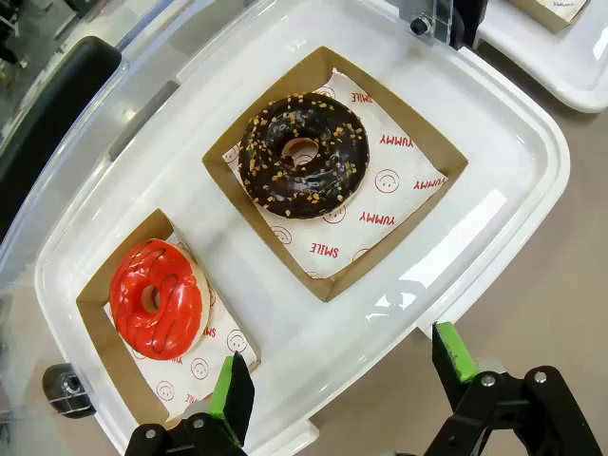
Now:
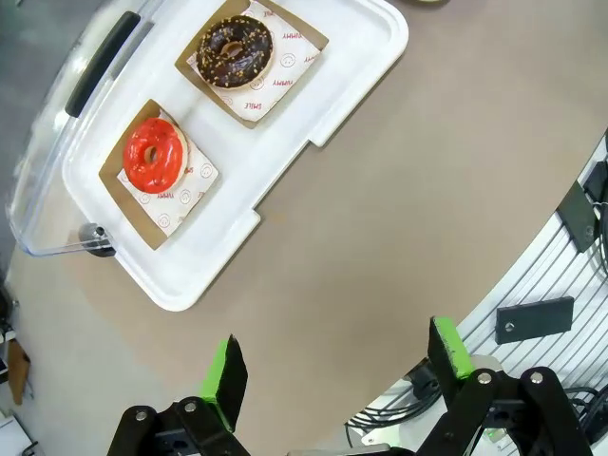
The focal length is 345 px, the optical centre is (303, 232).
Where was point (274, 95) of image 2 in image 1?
[361, 238]
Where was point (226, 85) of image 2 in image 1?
[287, 213]
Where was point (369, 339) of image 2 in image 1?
out of view
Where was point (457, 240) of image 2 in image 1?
out of view
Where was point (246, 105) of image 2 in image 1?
[313, 247]
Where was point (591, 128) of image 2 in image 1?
out of view
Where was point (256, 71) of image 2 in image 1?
[341, 198]
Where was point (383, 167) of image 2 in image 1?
hidden
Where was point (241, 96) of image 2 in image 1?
[307, 230]
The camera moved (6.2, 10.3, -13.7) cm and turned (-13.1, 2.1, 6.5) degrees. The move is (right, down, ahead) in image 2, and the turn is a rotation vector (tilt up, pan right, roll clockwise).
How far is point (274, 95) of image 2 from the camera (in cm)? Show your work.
Same point in image 1: (361, 238)
Lens distortion: too large to triangulate
Depth ≈ 37.4 cm
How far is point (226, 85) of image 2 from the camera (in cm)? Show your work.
Same point in image 1: (287, 213)
Lens distortion: too large to triangulate
Depth ≈ 35.5 cm
